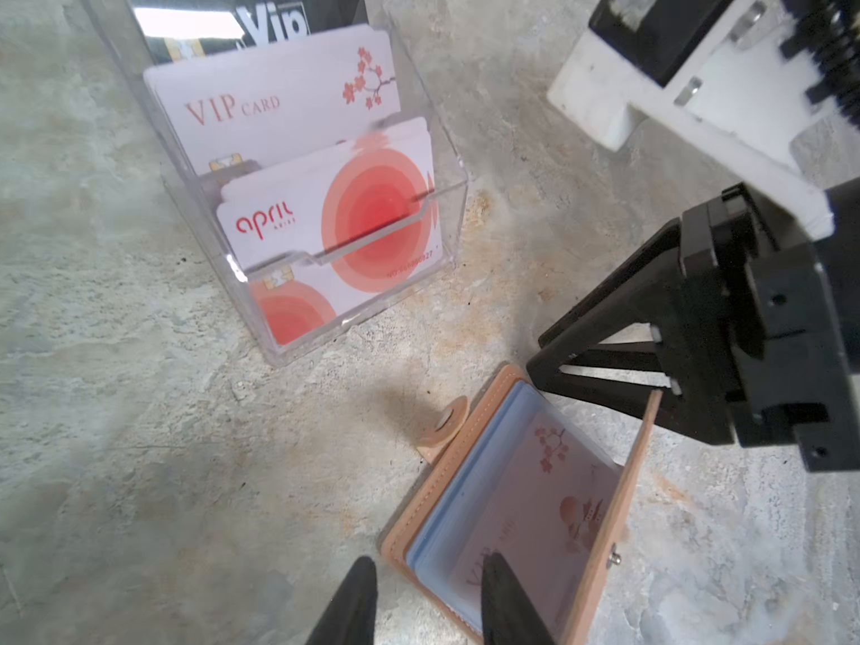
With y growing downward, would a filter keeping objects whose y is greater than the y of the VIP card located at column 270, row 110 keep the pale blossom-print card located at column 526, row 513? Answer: Yes
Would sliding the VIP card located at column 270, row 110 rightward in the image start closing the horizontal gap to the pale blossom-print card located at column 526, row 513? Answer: Yes
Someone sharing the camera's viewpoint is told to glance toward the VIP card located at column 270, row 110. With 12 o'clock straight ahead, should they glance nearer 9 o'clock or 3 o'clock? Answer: 9 o'clock
